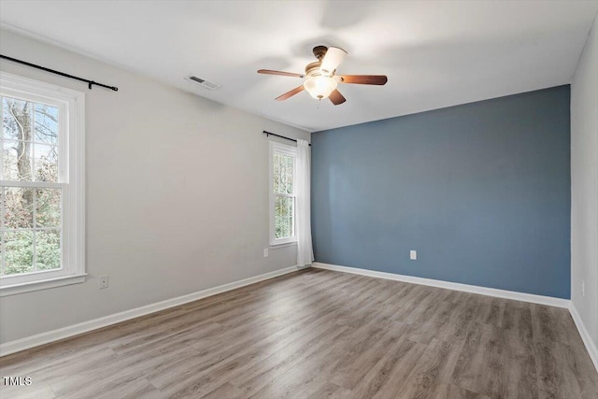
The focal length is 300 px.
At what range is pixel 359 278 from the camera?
15.9 feet

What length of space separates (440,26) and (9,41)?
348 centimetres

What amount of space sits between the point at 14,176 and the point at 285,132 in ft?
11.8

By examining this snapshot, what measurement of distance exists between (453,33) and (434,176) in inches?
93.3

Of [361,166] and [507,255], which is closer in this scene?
[507,255]

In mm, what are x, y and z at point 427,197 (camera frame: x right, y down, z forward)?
(1941, -28, 4512)

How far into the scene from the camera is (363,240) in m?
5.14

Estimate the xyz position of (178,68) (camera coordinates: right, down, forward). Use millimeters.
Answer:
(-1248, -1360, 3105)

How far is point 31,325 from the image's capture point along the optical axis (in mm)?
2494

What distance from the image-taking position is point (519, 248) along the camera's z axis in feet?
12.5

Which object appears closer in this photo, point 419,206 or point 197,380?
point 197,380

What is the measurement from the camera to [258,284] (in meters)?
4.45

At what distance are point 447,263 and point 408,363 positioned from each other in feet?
8.05

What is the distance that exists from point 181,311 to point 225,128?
2416 mm

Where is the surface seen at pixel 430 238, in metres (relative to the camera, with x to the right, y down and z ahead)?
(1.96, 0.59, 4.47)

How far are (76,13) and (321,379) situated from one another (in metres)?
3.21

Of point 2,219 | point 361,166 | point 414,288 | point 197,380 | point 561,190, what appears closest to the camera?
point 197,380

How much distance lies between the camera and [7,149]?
248 centimetres

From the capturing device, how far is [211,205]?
398 cm

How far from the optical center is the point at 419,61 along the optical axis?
2.94 m

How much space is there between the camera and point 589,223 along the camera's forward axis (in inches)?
101

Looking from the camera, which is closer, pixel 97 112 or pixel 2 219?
pixel 2 219

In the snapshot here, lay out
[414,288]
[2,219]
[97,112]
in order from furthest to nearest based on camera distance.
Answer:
1. [414,288]
2. [97,112]
3. [2,219]
